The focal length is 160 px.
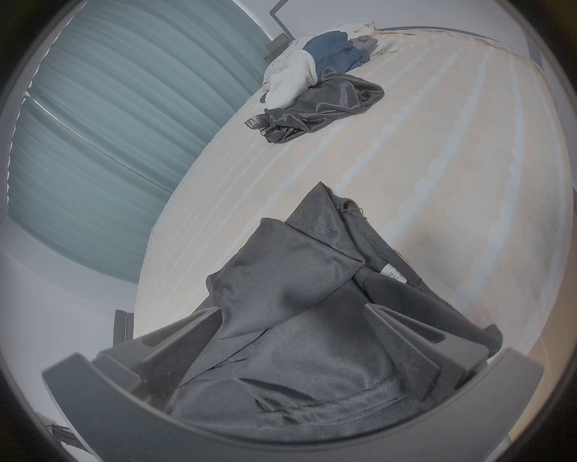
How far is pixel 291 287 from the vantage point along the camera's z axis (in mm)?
137

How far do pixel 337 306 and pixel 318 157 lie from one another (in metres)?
0.191

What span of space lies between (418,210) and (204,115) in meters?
1.605

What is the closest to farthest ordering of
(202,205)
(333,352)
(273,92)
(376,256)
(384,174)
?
1. (333,352)
2. (376,256)
3. (384,174)
4. (273,92)
5. (202,205)

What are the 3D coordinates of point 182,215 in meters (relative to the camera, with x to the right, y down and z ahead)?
(-0.411, -0.060, 0.535)

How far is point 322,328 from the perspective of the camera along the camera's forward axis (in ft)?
0.354

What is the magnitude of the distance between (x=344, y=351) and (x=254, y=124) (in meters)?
0.376

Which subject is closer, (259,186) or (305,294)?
(305,294)

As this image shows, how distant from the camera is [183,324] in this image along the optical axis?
0.061m

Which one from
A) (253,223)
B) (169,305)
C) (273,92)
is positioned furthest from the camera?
(169,305)

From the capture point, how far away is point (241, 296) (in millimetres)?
170

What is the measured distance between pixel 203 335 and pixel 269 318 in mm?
79

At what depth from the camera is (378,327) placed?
0.226 feet

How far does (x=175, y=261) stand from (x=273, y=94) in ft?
1.666

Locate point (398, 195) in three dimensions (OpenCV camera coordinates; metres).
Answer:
(0.103, -0.034, 0.126)

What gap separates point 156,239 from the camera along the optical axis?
2.661 feet

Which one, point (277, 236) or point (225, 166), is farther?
point (225, 166)

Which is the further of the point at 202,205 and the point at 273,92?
the point at 202,205

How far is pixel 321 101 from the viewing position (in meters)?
0.209

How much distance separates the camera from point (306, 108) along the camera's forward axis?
0.772ft

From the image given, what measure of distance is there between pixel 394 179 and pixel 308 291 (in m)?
0.136

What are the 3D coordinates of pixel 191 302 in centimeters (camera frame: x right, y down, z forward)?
(-19.0, 14.0, 25.9)

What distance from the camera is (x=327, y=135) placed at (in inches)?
8.63
